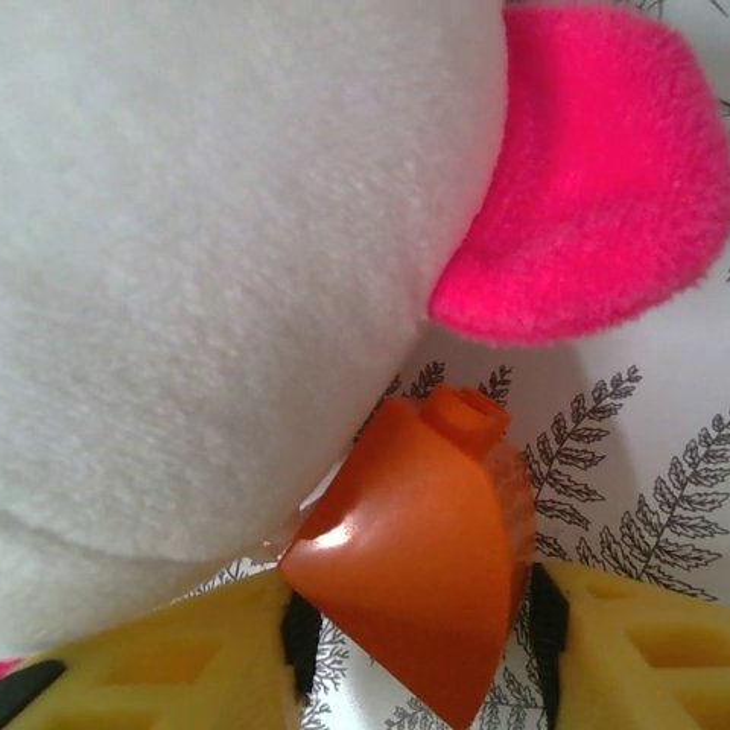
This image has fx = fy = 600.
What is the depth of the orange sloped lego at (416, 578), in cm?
8.2
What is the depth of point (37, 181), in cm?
4.1
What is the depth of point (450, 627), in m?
0.076
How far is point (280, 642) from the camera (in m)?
0.069
